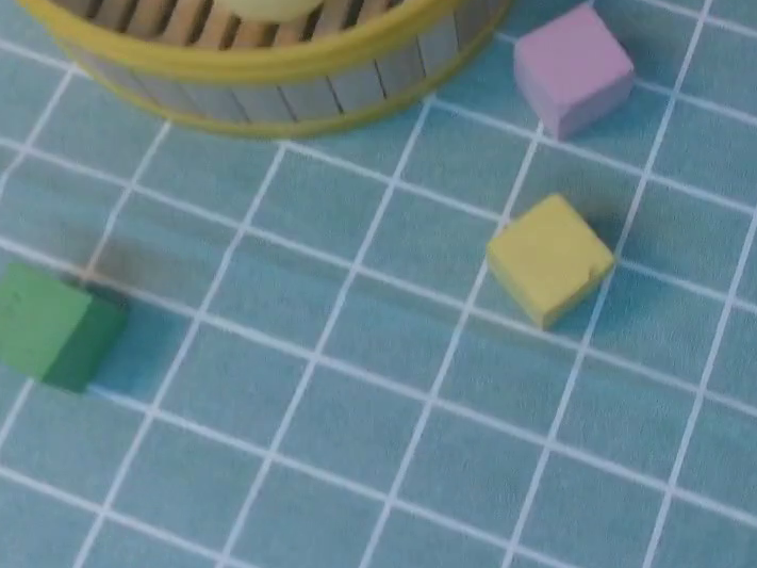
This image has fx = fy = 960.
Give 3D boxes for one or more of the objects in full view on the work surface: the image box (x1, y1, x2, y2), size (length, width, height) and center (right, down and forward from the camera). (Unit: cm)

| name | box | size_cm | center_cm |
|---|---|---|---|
| pink cube | [514, 4, 635, 140] | [4.1, 4.0, 3.6] | [7.9, -8.2, 39.1] |

